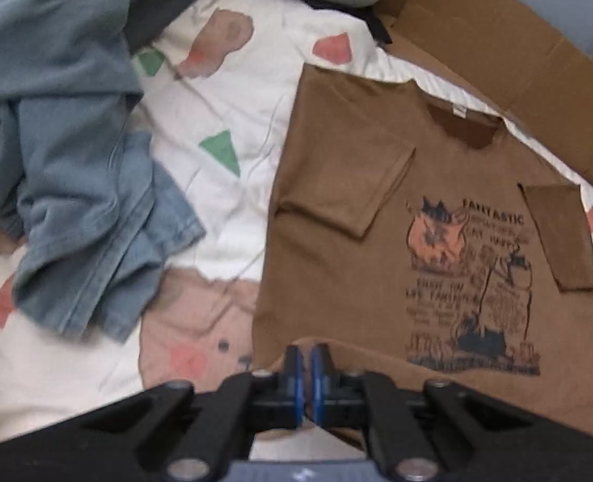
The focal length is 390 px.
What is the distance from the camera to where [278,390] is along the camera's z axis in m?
0.100

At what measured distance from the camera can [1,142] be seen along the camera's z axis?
0.263 metres

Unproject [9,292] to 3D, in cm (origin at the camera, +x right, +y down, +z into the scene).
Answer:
(-29.4, 4.9, 31.2)

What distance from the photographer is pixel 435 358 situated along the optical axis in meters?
0.377

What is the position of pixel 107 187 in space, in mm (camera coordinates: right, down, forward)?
(-173, -50, 323)

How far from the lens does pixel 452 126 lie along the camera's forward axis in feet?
1.810

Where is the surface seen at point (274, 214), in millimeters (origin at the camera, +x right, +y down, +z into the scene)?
(-23, -29, 416)

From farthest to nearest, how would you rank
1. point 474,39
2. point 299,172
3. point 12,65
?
point 474,39, point 299,172, point 12,65

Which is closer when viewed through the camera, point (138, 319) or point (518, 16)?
point (138, 319)

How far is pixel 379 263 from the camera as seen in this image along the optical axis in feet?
1.369

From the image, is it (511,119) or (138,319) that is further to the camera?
(511,119)

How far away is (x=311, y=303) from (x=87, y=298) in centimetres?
21.4

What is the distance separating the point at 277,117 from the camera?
47.5cm

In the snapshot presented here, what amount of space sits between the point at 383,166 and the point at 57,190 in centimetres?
37.6

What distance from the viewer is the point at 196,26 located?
0.480 meters

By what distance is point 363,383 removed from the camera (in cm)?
9.6

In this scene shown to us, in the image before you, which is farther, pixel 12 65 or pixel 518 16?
pixel 518 16

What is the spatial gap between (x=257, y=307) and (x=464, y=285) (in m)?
0.245

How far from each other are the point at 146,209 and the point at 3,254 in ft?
0.572

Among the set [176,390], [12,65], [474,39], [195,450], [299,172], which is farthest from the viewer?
[474,39]

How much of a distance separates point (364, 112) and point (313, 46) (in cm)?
12.4

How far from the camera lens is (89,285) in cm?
30.3

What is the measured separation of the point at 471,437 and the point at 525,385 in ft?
1.392
